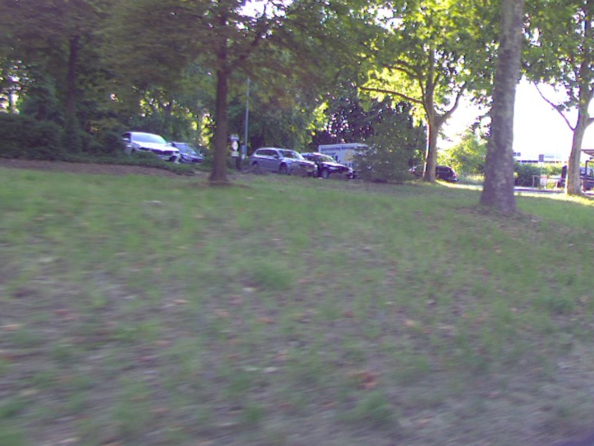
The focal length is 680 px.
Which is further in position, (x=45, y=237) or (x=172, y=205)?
(x=172, y=205)

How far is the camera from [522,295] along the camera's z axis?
264 inches

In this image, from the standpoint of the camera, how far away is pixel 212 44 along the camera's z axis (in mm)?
18046

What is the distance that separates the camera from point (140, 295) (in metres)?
5.37

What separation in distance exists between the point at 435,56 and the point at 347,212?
86.5 ft

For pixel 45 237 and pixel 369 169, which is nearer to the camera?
pixel 45 237

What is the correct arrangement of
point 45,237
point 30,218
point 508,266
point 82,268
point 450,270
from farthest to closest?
point 508,266 → point 450,270 → point 30,218 → point 45,237 → point 82,268

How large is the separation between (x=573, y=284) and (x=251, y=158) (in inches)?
1215

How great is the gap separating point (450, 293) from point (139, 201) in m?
3.70

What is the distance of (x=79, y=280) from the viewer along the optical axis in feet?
17.6

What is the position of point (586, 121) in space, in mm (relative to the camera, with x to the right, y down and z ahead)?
(13829, -4670, 30622)

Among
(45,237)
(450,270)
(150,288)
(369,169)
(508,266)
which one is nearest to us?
(150,288)

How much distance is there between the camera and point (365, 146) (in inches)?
1394

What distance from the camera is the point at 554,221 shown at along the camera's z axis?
11035 millimetres

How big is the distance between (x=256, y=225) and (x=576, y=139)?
88.8ft

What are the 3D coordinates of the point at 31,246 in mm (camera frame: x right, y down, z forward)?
(-2158, 176, 6020)

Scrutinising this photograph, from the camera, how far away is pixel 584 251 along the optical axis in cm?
901

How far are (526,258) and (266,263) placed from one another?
12.2 feet

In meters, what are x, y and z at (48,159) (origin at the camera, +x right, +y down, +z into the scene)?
(-8.63, -2.20, 25.52)

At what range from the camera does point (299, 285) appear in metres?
6.10

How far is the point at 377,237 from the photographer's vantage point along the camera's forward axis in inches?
316

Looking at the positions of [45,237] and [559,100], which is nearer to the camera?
[45,237]

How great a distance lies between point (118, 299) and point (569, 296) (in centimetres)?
424
